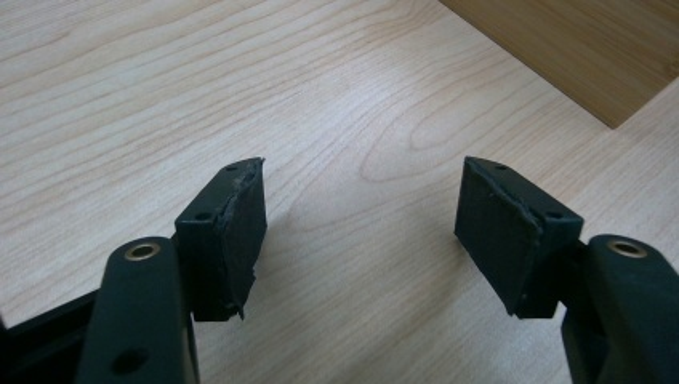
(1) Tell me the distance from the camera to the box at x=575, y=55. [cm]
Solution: Roughly 12.3 cm.
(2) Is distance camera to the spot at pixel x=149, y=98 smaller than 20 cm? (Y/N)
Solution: Y
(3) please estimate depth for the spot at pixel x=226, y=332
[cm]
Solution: That's 9.4 cm.
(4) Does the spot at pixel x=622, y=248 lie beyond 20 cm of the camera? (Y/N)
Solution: N
